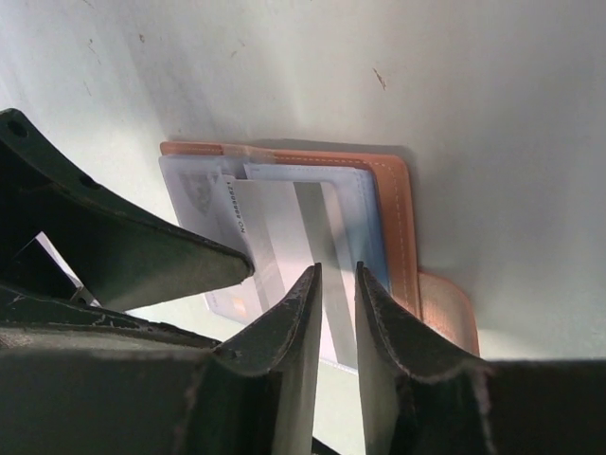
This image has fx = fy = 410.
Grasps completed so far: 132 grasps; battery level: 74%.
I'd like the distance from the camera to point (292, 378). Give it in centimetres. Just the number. 6.2
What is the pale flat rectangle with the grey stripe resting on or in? an open, brown-edged, wallet-like item
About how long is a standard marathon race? about 42 kilometres
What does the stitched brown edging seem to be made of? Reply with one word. leather
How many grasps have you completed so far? You have completed 132 grasps so far.
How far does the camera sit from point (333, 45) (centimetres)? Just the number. 12.5
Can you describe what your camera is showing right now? Dark gripper parts are close to an open wallet-like item with brown edges and a pale striped card, lying on a whitish surface.
